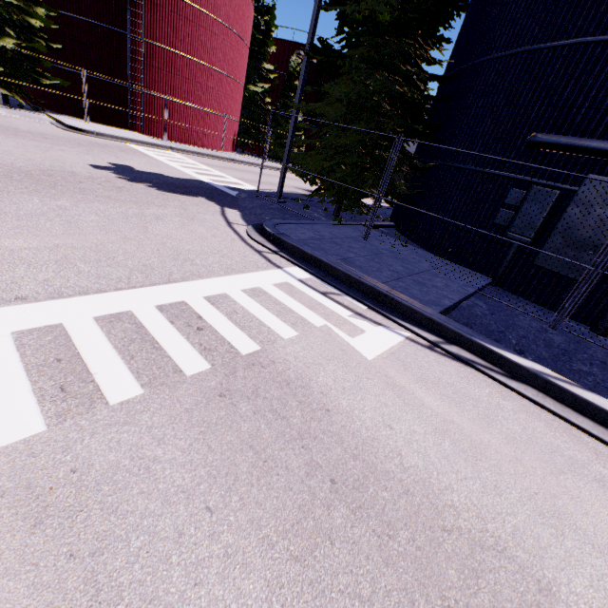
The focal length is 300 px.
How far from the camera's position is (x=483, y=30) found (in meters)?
10.1

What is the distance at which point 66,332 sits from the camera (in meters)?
3.22

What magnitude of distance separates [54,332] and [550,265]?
10305 millimetres

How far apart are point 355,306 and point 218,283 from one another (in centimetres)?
249

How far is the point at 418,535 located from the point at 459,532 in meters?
0.37

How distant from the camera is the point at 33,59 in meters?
18.6

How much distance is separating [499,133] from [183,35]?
24.7 meters

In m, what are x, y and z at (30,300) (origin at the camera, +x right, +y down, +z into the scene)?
(-3.16, -0.04, 3.52)

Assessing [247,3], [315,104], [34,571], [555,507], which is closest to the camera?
[34,571]

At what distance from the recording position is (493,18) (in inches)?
380

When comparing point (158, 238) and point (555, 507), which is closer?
point (555, 507)

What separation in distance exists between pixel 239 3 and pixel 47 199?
28816 mm

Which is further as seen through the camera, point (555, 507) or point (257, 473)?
point (555, 507)

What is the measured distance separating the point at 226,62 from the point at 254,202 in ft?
74.1

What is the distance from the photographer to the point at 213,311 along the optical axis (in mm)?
4293

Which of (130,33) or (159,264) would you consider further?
(130,33)

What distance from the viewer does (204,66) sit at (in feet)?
79.9

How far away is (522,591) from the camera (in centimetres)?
212

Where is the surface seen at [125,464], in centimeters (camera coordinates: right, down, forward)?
(-129, 116, 221)

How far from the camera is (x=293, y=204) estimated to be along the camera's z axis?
1295 centimetres

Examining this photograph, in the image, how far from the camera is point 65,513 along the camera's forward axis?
1.87 metres

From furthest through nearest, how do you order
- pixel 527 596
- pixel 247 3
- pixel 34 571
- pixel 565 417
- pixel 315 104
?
pixel 247 3 > pixel 315 104 > pixel 565 417 > pixel 527 596 > pixel 34 571

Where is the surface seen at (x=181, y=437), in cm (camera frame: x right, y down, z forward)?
(-100, 110, 250)
